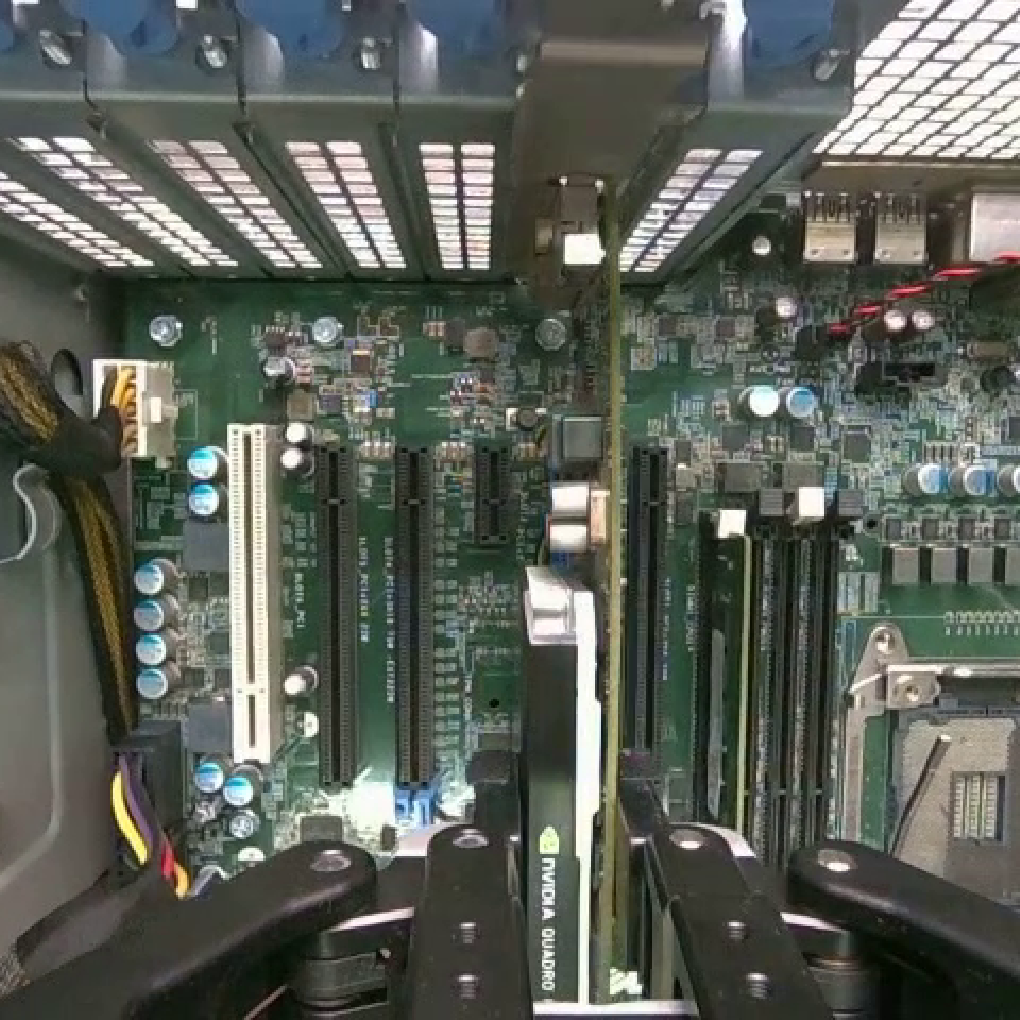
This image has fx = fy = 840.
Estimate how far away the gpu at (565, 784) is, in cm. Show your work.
Actual size ~ 1.2 cm
Edges: (523, 784), (600, 784)
Apparent size = 600 - 523 = 77 px
Depth = focal length * actual size / apparent size = 840 * 1.2 / 77 = 13.1 cm
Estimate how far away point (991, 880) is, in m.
0.234
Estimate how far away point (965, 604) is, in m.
0.231
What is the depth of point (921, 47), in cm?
13.4
